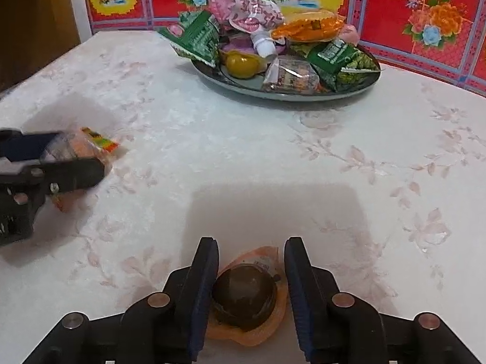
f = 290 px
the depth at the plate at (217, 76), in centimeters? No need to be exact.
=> 23
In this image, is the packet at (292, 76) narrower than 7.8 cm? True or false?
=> True
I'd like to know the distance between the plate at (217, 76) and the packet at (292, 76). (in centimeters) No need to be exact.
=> 6
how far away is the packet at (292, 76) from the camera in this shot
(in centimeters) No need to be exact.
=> 20
